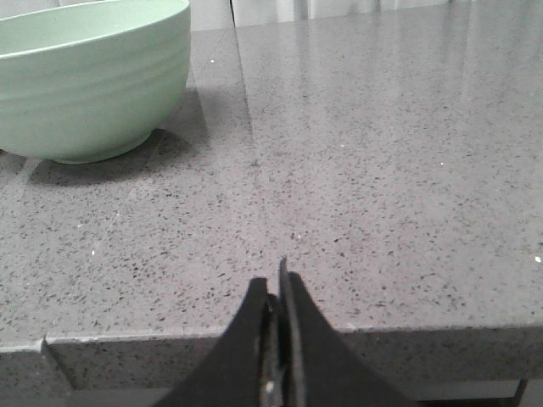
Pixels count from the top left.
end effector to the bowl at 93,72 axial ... 164 mm
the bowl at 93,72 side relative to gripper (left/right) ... Left
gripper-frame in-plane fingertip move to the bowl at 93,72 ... 110 mm left / 50 mm up
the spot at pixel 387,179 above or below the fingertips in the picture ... Above
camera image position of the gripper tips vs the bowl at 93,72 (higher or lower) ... Lower
